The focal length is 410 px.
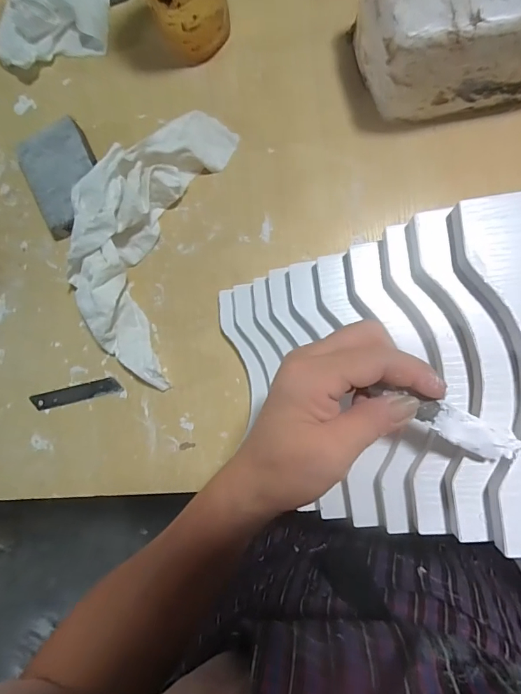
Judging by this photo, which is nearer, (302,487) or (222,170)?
(302,487)

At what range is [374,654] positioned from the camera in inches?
8.22

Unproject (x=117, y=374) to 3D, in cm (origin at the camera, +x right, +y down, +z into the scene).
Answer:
(-14.4, 2.7, 41.6)

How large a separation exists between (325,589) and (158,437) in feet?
0.657

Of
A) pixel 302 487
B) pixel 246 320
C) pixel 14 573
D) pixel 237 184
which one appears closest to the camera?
pixel 302 487

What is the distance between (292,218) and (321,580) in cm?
31.6

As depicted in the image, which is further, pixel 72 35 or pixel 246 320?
pixel 72 35

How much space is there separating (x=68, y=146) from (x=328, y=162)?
0.257m

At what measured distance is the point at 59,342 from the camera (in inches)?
16.73

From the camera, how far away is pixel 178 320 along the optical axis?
412 millimetres

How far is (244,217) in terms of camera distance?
406 mm

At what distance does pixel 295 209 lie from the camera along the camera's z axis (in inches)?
15.63

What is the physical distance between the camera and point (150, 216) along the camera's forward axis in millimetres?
411

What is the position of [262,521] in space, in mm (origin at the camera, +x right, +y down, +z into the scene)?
(1, 94, 223)

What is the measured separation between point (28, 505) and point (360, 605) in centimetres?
140.5

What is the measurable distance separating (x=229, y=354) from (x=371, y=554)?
0.711 ft

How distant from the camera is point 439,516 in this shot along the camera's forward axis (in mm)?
250

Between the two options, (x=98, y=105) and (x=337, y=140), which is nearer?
(x=337, y=140)

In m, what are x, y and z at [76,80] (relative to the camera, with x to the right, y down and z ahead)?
(-0.200, -0.289, 0.448)

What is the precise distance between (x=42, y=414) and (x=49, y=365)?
53 mm

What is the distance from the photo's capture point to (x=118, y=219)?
15.06 inches

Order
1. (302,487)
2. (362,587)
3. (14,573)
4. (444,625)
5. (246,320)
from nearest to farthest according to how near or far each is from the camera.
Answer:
(302,487) < (444,625) < (362,587) < (246,320) < (14,573)

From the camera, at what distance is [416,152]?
0.383 meters
